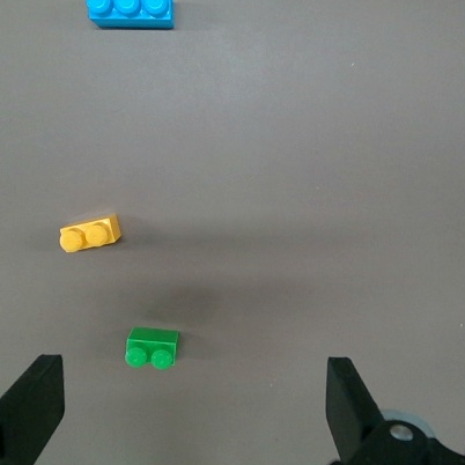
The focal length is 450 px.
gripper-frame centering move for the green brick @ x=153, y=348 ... Left by 8.2 centimetres; down by 16.2 centimetres.
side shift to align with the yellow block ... Left by 15.1 centimetres.
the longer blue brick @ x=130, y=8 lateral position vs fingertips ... Left by 9.8 centimetres.
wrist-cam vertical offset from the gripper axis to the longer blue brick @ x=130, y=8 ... Up by 24.5 centimetres.
